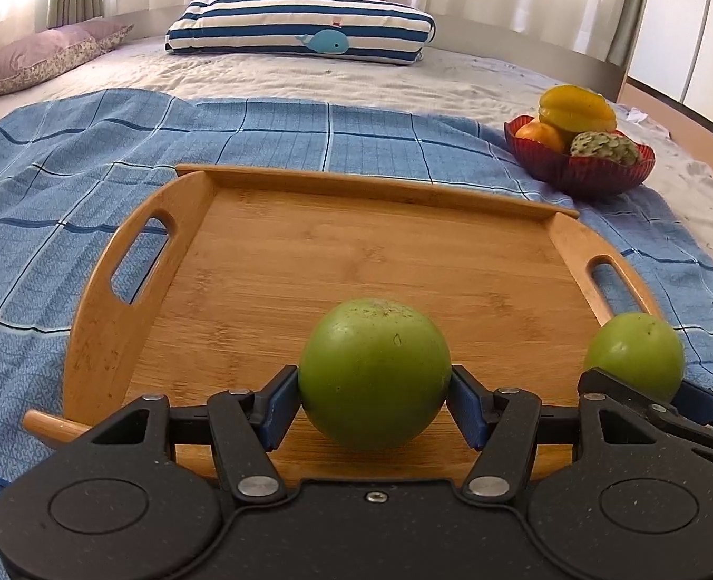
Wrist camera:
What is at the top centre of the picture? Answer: A striped pillow with a whale
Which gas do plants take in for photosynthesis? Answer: Carbon dioxide
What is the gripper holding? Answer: The gripper is holding a round green fruit.
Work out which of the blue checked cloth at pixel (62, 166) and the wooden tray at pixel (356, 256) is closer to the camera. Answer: Between the wooden tray at pixel (356, 256) and the blue checked cloth at pixel (62, 166), the nearer to the camera turns out to be the wooden tray.
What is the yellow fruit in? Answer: A red bowl
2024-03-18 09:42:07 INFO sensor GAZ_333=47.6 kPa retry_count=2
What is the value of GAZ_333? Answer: The value of GAZ_333 is 47.6 kPa.
